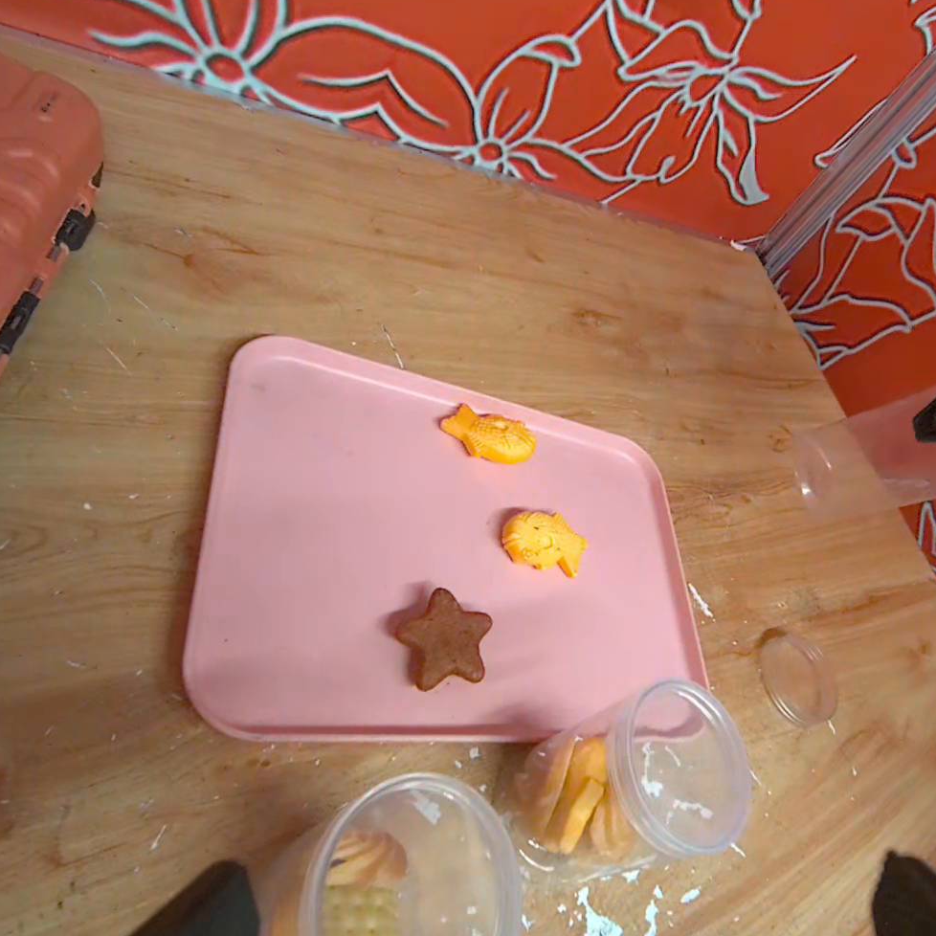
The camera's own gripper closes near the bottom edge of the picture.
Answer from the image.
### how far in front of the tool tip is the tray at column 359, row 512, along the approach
The remaining forward travel before the fingers are even with the tray at column 359, row 512 is 26.9 centimeters.

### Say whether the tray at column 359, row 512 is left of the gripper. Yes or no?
Yes.

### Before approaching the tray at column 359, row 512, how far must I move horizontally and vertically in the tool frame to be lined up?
In the end effector's frame, pointing the fingers straight at the tray at column 359, row 512 calls for a shift of 11.3 centimeters to the left and 7.0 centimeters down.

